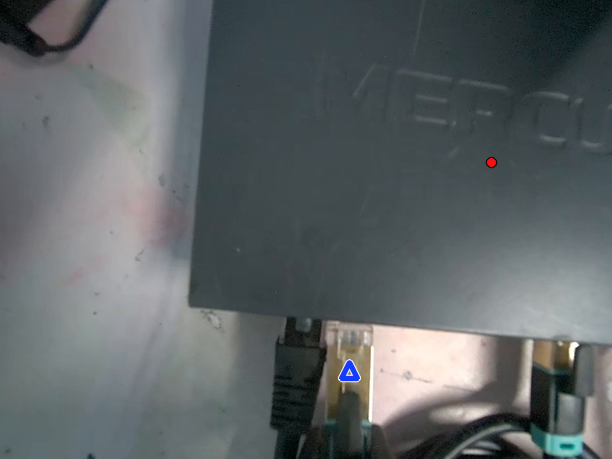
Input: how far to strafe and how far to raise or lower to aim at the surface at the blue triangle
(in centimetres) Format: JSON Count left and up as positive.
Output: {"left_cm": -0.2, "up_cm": 2.0}
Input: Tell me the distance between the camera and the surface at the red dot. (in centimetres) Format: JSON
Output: {"estimate_cm": 8.5}
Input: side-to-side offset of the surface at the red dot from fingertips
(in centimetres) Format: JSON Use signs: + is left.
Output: {"left_cm": -4.0}
